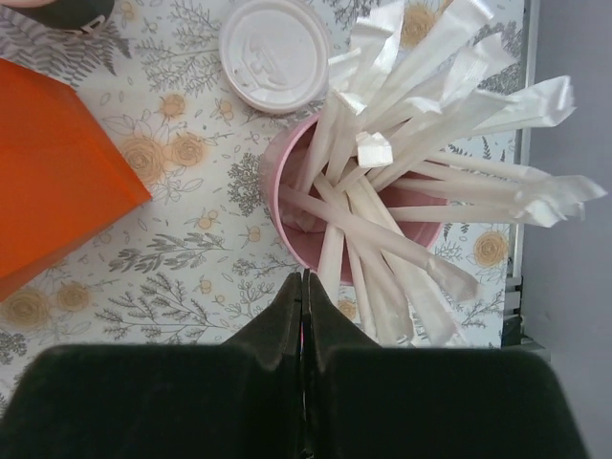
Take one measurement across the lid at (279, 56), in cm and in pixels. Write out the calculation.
Physical size ≈ 9.0 cm
Edge pixels: (221, 56), (328, 56)
Size in pixels = 328 − 221 = 107 px
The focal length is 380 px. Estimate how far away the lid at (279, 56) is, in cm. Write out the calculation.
Distance = focal length × physical size ÷ size in pixels = 380 × 9.0 ÷ 107 = 32.0 cm
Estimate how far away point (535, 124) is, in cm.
16.2
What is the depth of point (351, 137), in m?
0.19
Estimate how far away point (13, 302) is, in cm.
33.5
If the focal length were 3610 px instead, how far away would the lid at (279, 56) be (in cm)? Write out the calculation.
Distance = focal length × physical size ÷ size in pixels = 3610 × 9.0 ÷ 107 = 303.6 cm
